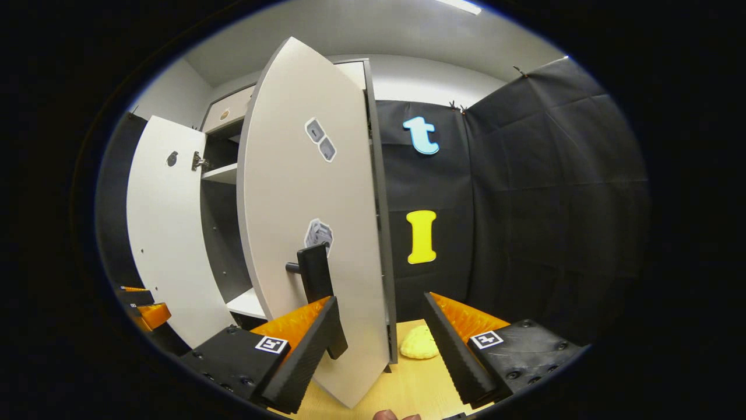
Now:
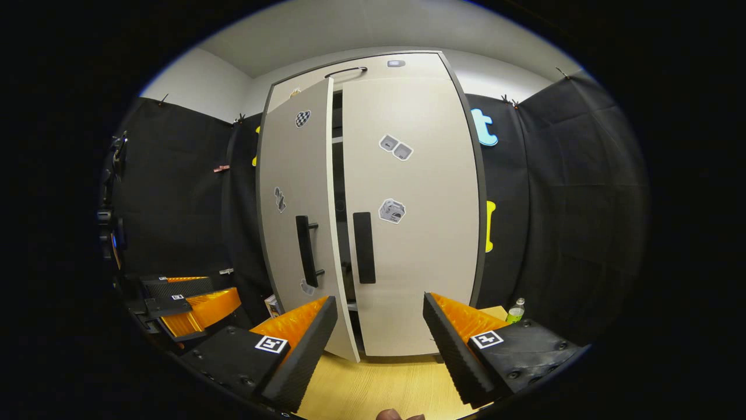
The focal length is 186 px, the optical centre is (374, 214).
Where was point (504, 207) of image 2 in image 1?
[446, 215]
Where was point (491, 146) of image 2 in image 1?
[431, 154]
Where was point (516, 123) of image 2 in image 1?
[462, 130]
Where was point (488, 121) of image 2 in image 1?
[430, 129]
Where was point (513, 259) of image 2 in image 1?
[460, 266]
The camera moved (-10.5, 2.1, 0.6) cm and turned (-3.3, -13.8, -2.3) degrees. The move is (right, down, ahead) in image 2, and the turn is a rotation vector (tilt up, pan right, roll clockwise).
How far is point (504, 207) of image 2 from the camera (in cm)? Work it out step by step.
Match in image 1: (446, 215)
Lens distortion: too large to triangulate
Estimated depth ≈ 88.2 cm
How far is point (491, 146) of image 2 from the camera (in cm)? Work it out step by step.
Match in image 1: (431, 154)
Lens distortion: too large to triangulate
Estimated depth ≈ 86.7 cm
